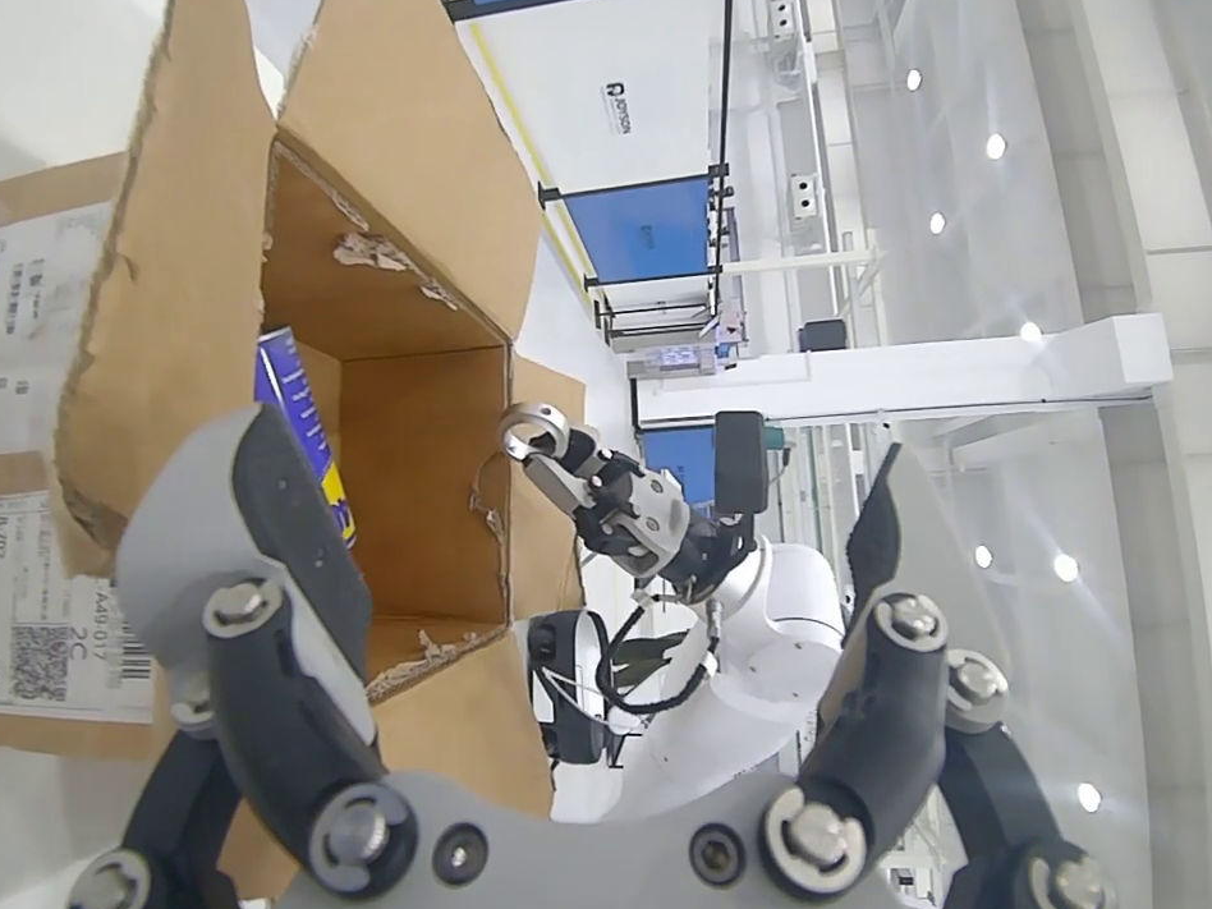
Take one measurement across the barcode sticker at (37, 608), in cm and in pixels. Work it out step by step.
Real size ≈ 7.9 cm
Endpoints: (32, 713), (43, 493)
Size in pixels = √((43 − 32)² + (713 − 493)²) = 220 px
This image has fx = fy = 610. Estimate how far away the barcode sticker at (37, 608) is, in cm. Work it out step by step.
Distance from the camera = focal length × real size ÷ size in pixels = 610 × 7.9 ÷ 220 = 21.9 cm
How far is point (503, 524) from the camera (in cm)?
49.7
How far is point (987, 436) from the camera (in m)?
5.872
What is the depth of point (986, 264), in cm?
545.9
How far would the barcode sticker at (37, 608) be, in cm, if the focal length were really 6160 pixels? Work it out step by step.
Distance from the camera = focal length × real size ÷ size in pixels = 6160 × 7.9 ÷ 220 = 221.2 cm
